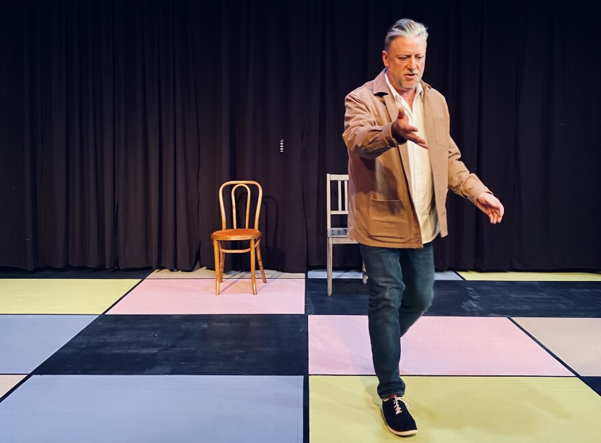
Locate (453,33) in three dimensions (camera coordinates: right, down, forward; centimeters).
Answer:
(129, -158, 440)

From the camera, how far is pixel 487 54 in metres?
4.42

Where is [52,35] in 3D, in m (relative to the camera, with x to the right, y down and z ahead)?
(-2.11, -1.58, 4.45)

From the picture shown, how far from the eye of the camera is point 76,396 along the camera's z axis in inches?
82.7

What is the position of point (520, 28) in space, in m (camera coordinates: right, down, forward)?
(1.85, -1.63, 4.41)

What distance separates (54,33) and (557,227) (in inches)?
182

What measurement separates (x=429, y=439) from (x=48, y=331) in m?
2.16

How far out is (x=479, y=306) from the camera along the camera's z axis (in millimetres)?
3432

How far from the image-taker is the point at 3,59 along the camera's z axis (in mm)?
4492

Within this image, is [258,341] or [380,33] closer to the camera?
[258,341]

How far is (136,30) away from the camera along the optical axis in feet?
14.6

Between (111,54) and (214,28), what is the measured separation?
90 centimetres

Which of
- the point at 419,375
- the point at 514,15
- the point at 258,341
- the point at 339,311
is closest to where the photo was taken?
the point at 419,375

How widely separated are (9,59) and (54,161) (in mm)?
949

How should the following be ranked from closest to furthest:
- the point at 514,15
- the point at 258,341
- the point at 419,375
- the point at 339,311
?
the point at 419,375
the point at 258,341
the point at 339,311
the point at 514,15

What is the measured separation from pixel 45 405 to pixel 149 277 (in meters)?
2.33

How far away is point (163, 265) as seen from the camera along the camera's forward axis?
460 cm

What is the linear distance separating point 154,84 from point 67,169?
107 cm

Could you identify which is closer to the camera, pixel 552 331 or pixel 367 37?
pixel 552 331

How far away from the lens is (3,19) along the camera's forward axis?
4.46m

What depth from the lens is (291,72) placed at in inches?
173

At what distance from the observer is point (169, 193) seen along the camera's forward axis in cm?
448

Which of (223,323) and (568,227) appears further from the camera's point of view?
(568,227)
